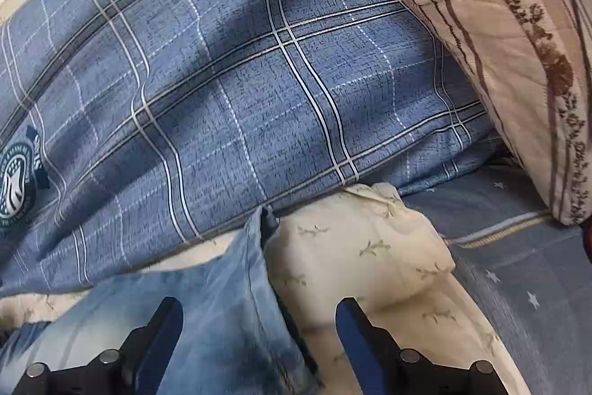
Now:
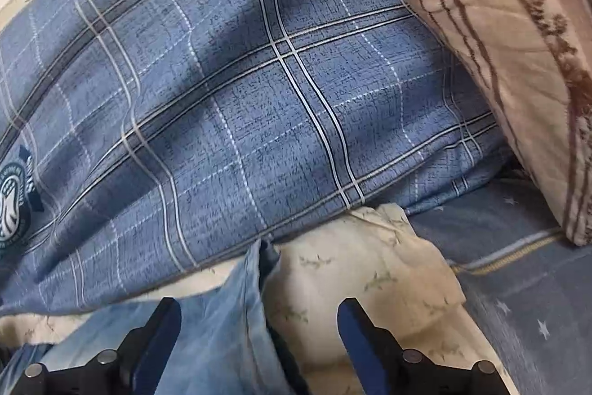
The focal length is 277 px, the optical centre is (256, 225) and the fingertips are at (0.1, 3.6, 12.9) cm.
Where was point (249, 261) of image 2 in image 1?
[250, 227]
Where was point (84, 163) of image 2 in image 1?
[92, 141]
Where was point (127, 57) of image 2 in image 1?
[137, 42]
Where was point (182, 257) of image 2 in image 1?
[186, 228]
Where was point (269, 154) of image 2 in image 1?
[269, 131]
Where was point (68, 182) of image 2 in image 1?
[75, 160]
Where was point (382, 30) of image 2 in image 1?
[376, 23]
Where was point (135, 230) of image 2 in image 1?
[139, 204]
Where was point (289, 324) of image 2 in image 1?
[288, 288]
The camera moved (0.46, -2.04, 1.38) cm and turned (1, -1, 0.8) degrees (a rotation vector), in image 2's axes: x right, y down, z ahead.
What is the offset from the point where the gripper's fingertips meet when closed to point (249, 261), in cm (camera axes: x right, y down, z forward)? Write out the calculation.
Same point in image 1: (250, 227)
Lens distortion: small
With the camera's turn undone = (250, 227) rotated by (-1, 1, -0.8) degrees = (255, 232)
Parallax in y = 232 - 261 = -29 px
Pixels from centre = 232 - 225 = 7 px
Depth = (focal length * move down - pixels from centre * move ahead) / parallax = (277 * (-2.04) - 7 * 1.38) / (-29) = (-565.08 - 9.66) / (-29) = -574.74 / (-29) = 19.8 cm
Right of the camera = (x - centre x) * depth / focal length = (249 - 256) * 19.8 / 277 = -0.5 cm
Down from the camera = (y - centre y) * depth / focal length = (261 - 225) * 19.8 / 277 = 2.6 cm
Offset = (right, down, depth) - fingertips = (-0.5, 2.6, 19.8) - (0.1, 3.6, 12.9) = (-0.6, -1.0, 6.9) cm
Between the fingers? no
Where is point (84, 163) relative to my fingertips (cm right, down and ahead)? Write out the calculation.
Same point in image 1: (92, 141)
Lens distortion: significant, but it mostly cancels in the depth
With the camera's turn undone = (92, 141) rotated by (-1, 1, -0.8) degrees = (98, 149)
Parallax in x = 98 - 84 = 14 px
Pixels from centre = 98 - 256 = -158 px
Depth = (focal length * move right - pixels from centre * move ahead) / parallax = (277 * 0.46 - (-158) * 1.38) / 14 = (127.42 - (-218.04)) / 14 = 345.46 / 14 = 24.7 cm
Right of the camera: about -18.4 cm
Down from the camera: about -6.5 cm
Offset = (right, down, depth) - fingertips = (-18.4, -6.5, 24.7) - (0.1, 3.6, 12.9) = (-18.5, -10.1, 11.8) cm
Between the fingers? no
